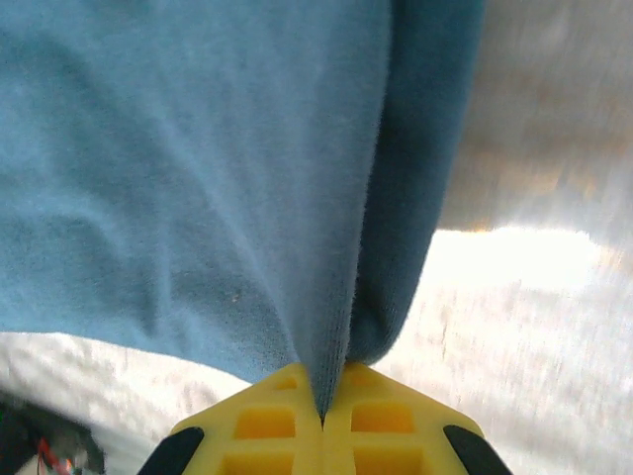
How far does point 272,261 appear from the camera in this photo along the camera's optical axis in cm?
12.6

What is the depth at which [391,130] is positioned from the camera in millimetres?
102

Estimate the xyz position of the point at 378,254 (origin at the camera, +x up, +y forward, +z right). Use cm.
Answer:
(-0.5, 11.0, 1.7)

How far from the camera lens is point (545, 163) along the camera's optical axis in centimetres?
9.6

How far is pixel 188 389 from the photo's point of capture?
0.23 meters

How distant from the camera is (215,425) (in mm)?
65

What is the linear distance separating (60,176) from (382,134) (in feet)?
0.43

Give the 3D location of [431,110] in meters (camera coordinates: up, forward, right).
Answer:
(0.032, 0.097, 0.029)

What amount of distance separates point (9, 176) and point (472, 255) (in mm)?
188

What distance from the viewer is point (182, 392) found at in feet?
0.76

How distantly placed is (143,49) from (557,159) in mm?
124

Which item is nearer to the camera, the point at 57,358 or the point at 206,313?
the point at 206,313

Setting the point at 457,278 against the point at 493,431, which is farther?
the point at 493,431

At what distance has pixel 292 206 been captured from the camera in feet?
0.38

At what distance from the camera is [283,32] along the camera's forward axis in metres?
0.10

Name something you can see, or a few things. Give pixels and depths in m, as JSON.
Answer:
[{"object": "cloth", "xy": [199, 168], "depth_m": 0.134}]

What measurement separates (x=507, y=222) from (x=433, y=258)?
0.080 feet

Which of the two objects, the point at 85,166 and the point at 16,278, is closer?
the point at 85,166
